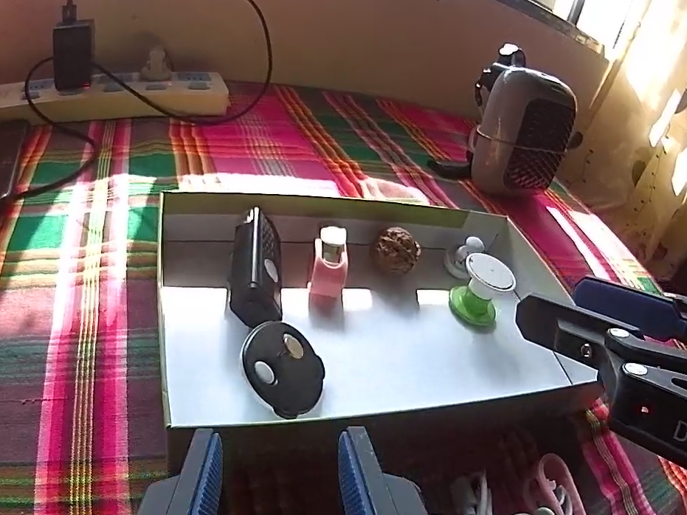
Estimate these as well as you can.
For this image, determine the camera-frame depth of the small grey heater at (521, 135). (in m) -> about 0.344 m
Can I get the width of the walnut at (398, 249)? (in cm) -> about 2.8 cm
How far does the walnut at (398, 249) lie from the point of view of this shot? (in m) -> about 0.258 m
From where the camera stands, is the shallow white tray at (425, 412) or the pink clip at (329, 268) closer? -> the shallow white tray
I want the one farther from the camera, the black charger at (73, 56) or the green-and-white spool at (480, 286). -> the black charger
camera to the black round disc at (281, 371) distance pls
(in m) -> about 0.189 m
